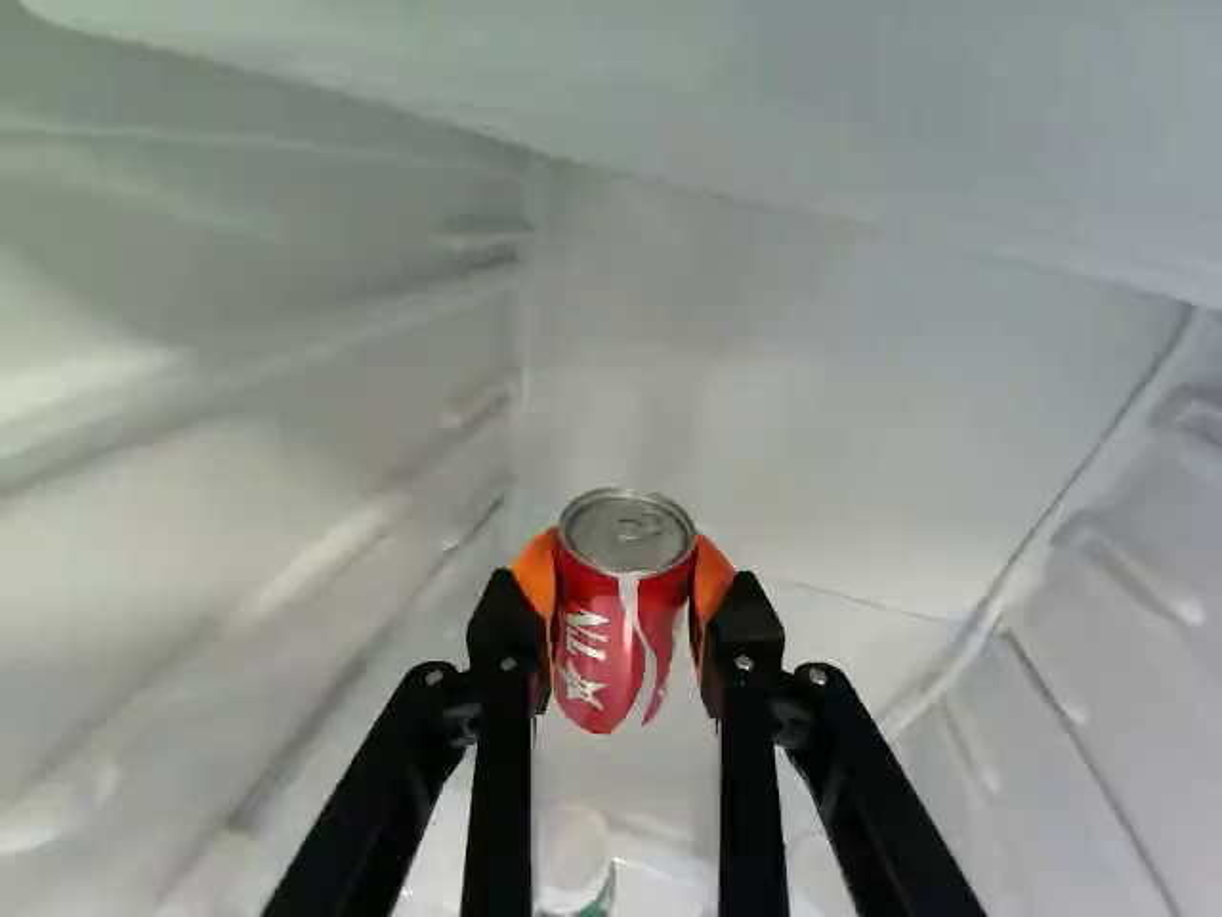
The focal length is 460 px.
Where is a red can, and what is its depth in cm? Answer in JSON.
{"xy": [625, 545], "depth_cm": 17.8}
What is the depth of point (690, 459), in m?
0.326
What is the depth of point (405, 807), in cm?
9.8
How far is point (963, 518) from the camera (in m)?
0.304
